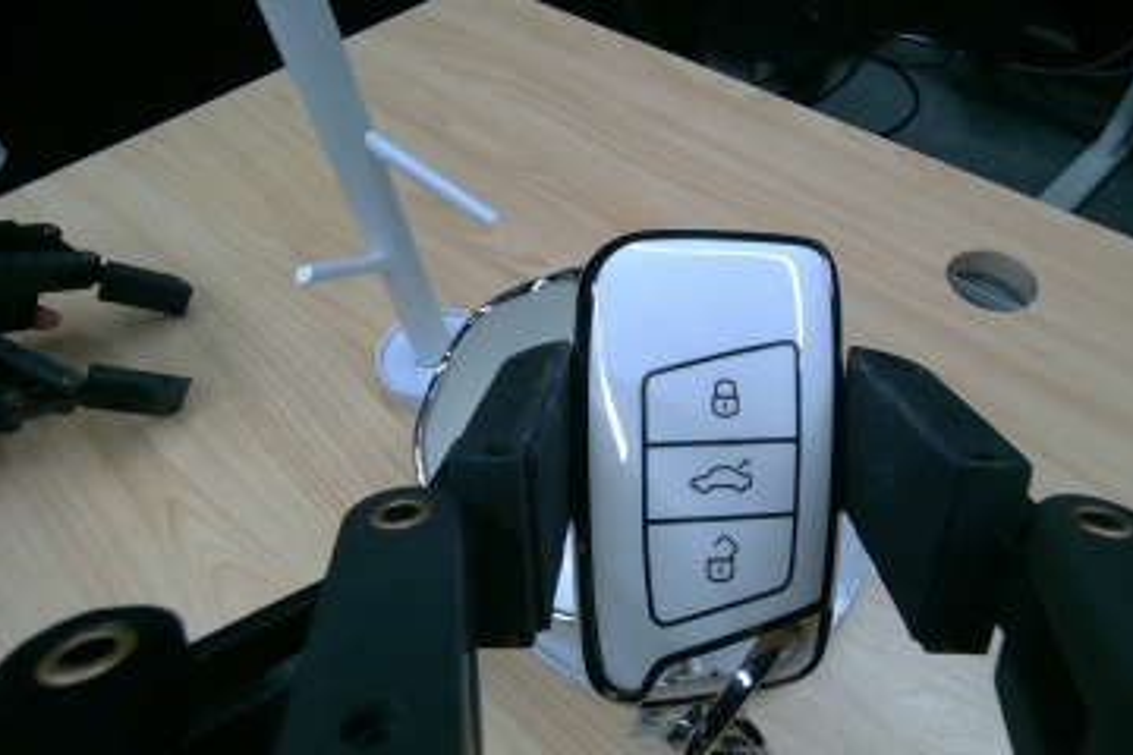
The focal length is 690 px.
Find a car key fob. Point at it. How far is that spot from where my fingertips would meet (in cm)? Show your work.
Where the fingertips would meet: pixel (707, 417), depth: about 11.2 cm
Car key fob: pixel (706, 306), depth: about 9.9 cm
Ahead = object depth - fingertip depth = 9.9 - 11.2 = -1.3 cm
Right of the fingertips: about -0.1 cm
Down from the fingertips: about -1.7 cm
Straight-line distance = sqrt(ahead^2 + right^2 + down^2) = sqrt((-1.3)^2 + (-0.1)^2 + (-1.7)^2) = 2.1 cm
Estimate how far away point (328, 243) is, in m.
0.419
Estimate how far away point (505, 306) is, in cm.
24.0
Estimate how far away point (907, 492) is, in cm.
8.3
